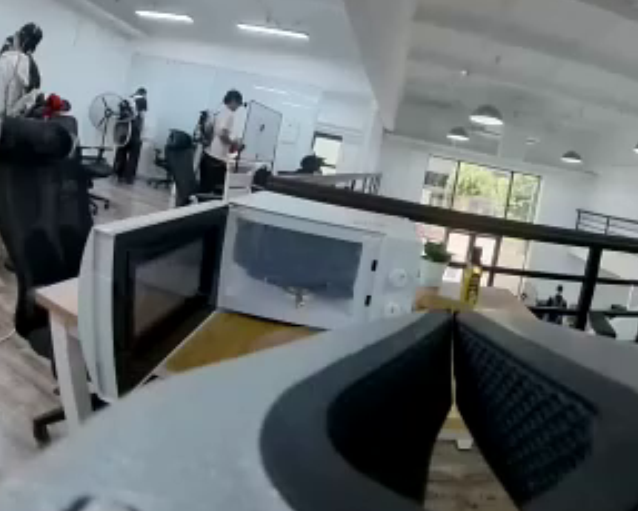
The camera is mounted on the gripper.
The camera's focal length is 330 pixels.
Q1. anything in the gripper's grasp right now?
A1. nothing that I can see

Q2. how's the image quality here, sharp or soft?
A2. It's fairly soft and low-res, with fine details blurred.

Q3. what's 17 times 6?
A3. 17 times 6 is 102.

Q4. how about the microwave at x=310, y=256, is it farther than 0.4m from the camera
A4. Yes

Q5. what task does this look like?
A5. Probably something involving the microwave, since its door is open in front of the gripper, but the exact step isn't clear.

